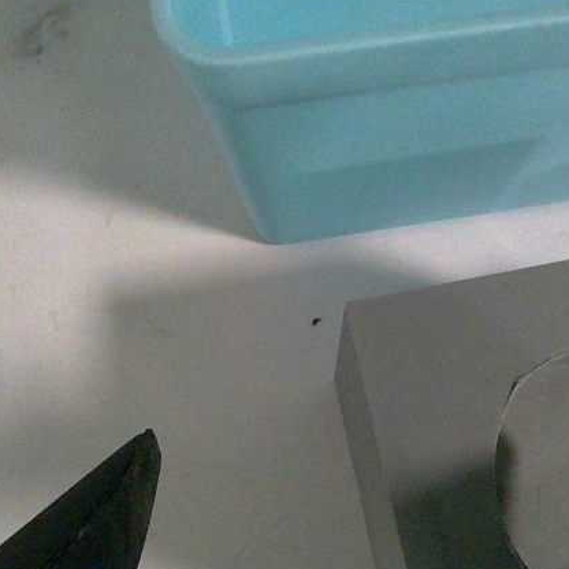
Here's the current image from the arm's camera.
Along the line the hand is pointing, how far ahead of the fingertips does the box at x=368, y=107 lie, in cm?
4.6
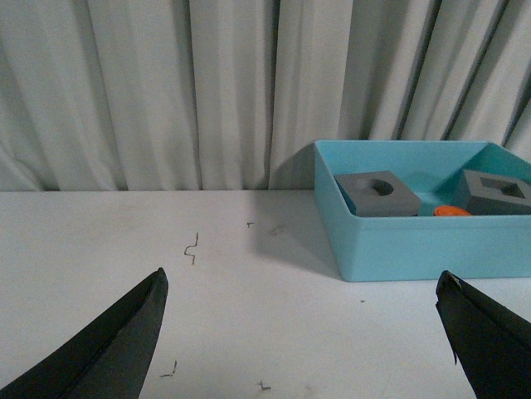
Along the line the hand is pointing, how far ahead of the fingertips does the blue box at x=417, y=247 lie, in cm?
23.0
